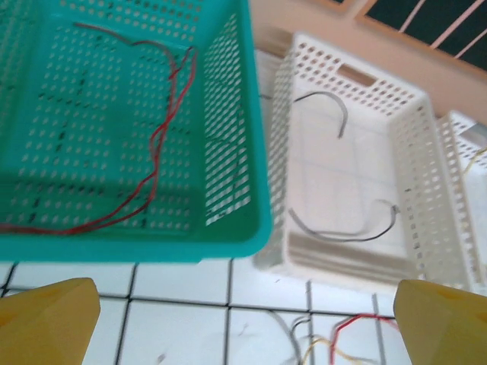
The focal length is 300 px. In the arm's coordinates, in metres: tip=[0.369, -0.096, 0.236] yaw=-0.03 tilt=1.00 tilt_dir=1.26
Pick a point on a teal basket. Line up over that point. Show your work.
Teal basket: pixel (85, 95)
Where the gripper would land: (148, 323)
Error right in the image: about -0.104 m
Error up in the image: about 0.236 m
Image right, in the arm's axes = (cos(yaw), sin(yaw)) = (cos(-0.03), sin(-0.03)) = (1.000, -0.030)
Image up, in the arm's axes = (-sin(yaw), cos(yaw)) = (0.030, 1.000)
Move = error right * image right + error up * image up = -0.104 * (1.000, -0.030) + 0.236 * (0.030, 1.000) = (-0.097, 0.239) m
Target = tip + move = (0.369, -0.096) + (-0.097, 0.239) = (0.272, 0.143) m
Distance to move = sqrt((-0.097)^2 + 0.239^2) = 0.258 m
Lined up to begin with (within 0.02 m)? 0.258 >= 0.02, so no
